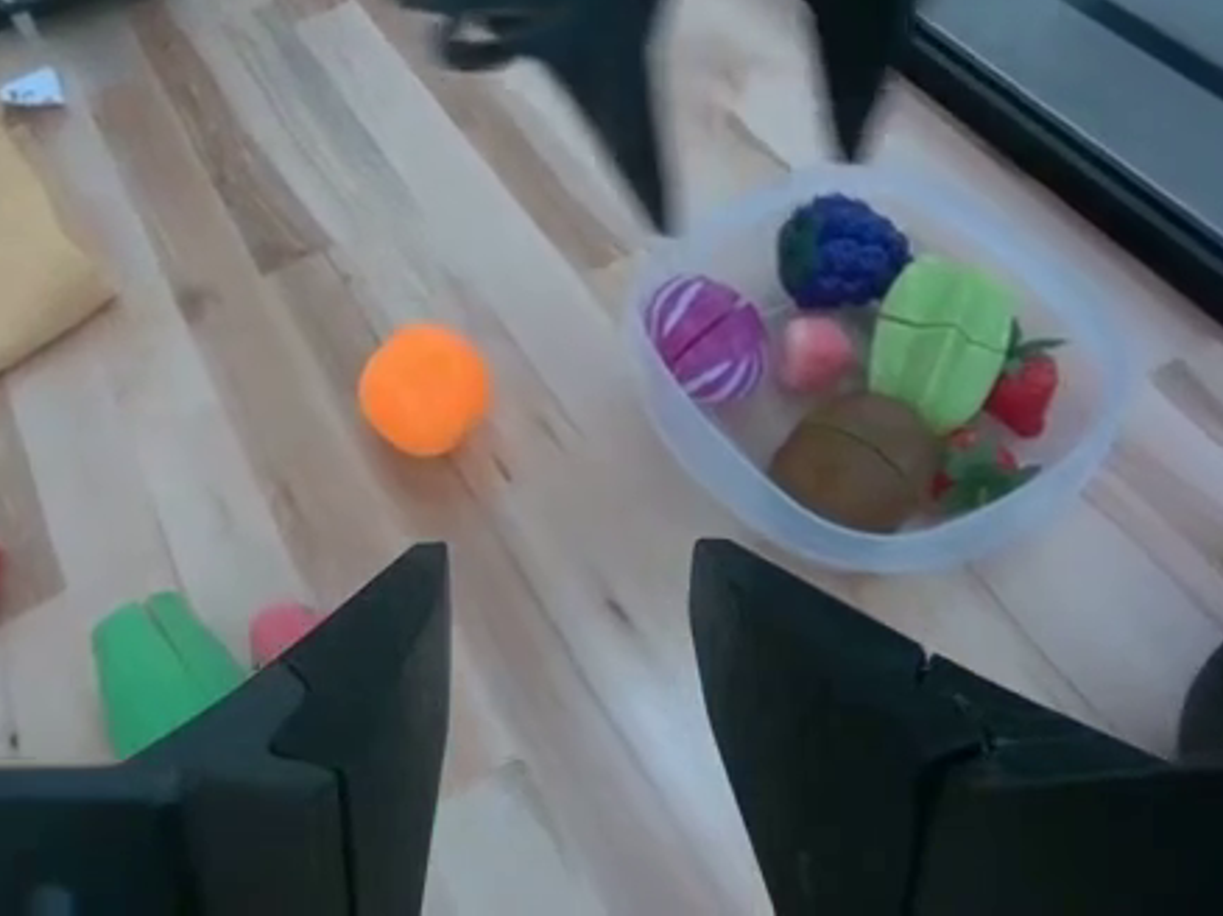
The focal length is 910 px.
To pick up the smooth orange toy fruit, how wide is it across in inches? 2.0
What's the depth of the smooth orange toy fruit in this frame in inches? 14.1
